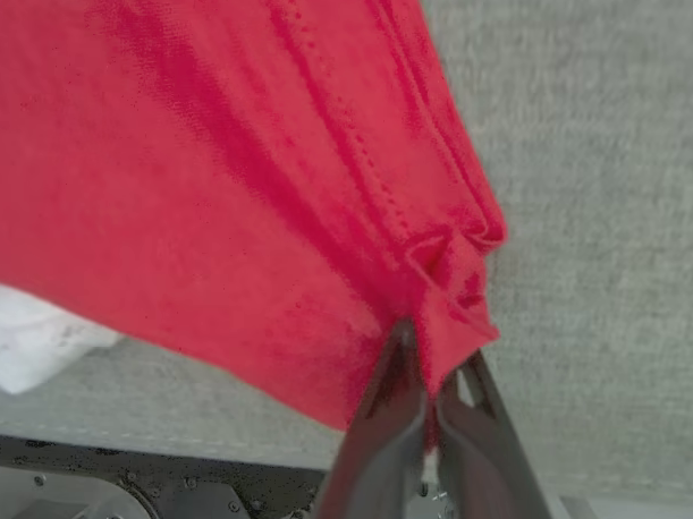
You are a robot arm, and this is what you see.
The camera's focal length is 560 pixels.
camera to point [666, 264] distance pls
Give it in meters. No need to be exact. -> 0.10 m
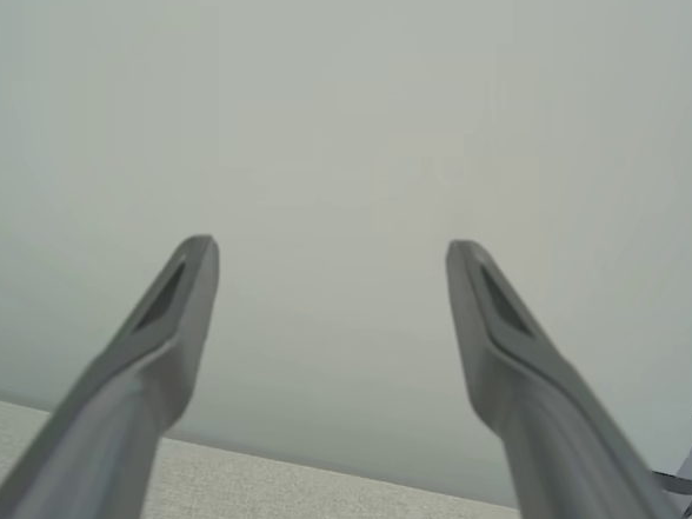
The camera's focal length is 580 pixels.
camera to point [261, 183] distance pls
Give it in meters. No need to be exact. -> 0.50 m
